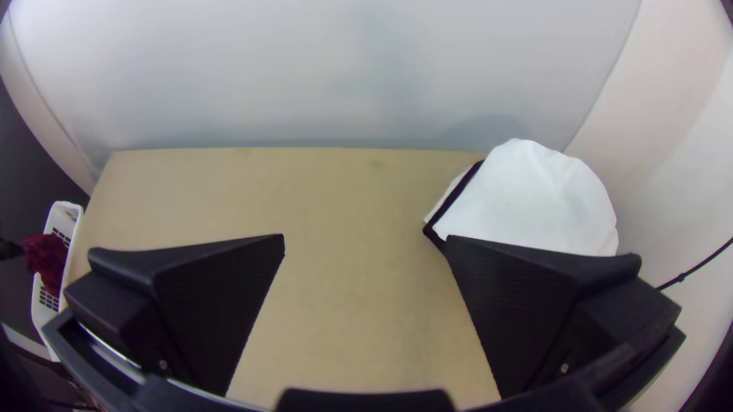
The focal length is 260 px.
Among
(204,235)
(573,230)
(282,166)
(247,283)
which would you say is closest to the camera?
(247,283)

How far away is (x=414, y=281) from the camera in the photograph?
398mm

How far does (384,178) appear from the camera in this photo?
51.2 centimetres

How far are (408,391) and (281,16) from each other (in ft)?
2.094

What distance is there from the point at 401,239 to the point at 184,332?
0.416m

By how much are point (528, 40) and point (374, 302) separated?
1.822ft

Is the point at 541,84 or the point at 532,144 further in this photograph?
the point at 541,84

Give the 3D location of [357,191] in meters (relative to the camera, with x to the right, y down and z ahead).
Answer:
(-0.018, 0.031, 0.497)

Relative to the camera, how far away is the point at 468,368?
30.6cm

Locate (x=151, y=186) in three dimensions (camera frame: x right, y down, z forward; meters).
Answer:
(-0.549, 0.030, 0.500)

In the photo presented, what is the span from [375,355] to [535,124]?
0.635m

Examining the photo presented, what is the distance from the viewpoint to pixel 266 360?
1.037ft

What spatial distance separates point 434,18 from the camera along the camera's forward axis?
1.252 ft

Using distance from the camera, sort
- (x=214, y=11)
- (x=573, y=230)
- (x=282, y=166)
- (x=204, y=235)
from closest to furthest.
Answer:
(x=573, y=230) < (x=214, y=11) < (x=204, y=235) < (x=282, y=166)

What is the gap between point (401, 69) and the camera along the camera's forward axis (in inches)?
18.43

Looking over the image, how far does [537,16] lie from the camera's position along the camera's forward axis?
1.135ft

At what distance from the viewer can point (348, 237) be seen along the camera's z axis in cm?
44.3

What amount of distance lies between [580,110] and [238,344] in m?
0.798

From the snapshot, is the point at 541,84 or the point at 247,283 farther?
the point at 541,84

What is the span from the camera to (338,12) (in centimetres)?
37.4

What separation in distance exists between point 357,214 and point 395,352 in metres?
0.250

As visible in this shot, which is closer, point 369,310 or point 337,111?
point 369,310

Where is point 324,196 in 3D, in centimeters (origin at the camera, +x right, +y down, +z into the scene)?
(-8.0, 4.1, 49.0)
